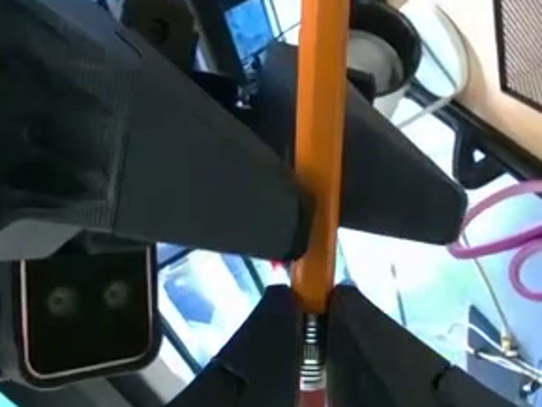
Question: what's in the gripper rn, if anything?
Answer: an orange pencil

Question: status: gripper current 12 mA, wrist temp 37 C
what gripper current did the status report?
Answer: The gripper current is 12 mA.

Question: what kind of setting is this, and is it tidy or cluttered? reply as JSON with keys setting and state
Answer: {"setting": "indoor workspace", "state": "cluttered"}

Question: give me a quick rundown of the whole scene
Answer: Close-up from the wrist cam: dark gripper fingers are around an orange pencil with its metal ferrule toward the bottom of the frame. A dark device with two round lenses sits at lower left, and a pink cable or tube loops in at right. The background is a blurry, cluttered workspace with cables and a bright, bluish surface.

Question: More than 2000 mm between the camera and the surface at (503, 351)? Answer yes or no.
Answer: Yes.

Question: What's the 3D distance the surface at (467, 173) to the spot near (319, 70) in mm? Answer in a sentence.
Answer: The distance from the surface at (467, 173) to the spot near (319, 70) is 580 mm.

